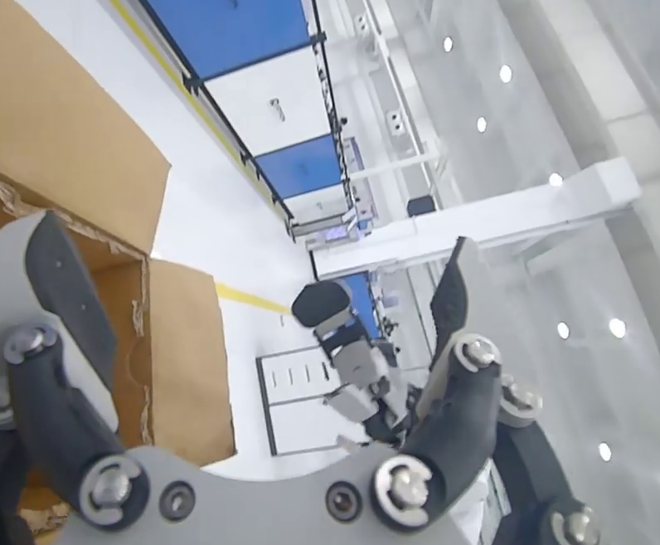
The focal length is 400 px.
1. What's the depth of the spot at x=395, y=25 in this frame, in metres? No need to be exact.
7.49 metres.
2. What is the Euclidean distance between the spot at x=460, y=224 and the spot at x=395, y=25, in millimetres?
4221 millimetres.
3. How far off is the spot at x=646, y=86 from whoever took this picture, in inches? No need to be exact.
208 inches.
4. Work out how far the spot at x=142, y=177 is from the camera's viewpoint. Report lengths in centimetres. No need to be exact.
40 centimetres.
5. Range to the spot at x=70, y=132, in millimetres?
294 millimetres.
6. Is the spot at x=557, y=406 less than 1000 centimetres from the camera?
Yes.
